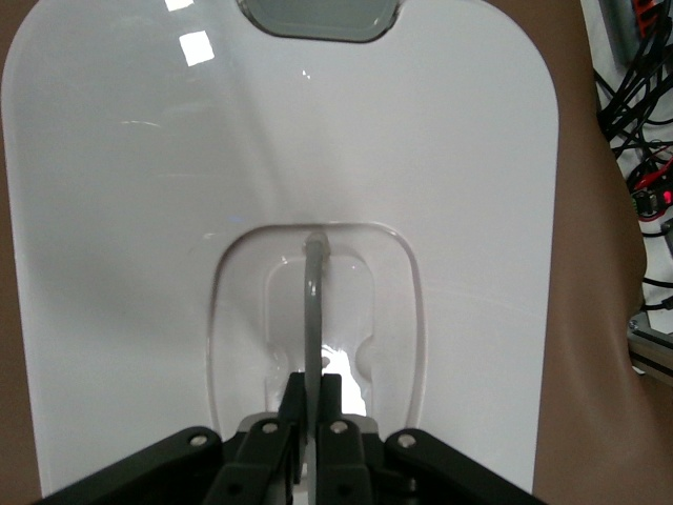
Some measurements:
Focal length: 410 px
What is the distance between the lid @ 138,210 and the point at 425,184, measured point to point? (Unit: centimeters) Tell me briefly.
Estimated: 14 centimeters.
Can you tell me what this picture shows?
A black gripper is positioned over a glossy white plastic object with rounded corners, a central recess and grey parts, lying on brown fabric with cables off to the right.
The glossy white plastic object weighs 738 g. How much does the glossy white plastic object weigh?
It weighs 738 g.
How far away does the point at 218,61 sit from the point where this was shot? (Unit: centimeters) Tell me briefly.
18 centimeters or so.
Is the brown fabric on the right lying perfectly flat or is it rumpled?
It is rumpled, with soft folds and a wavy edge.
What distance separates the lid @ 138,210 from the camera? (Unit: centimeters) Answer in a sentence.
It's about 18 centimeters away.
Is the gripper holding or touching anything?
It appears to have a thin grey handle-like bar between its black fingers.
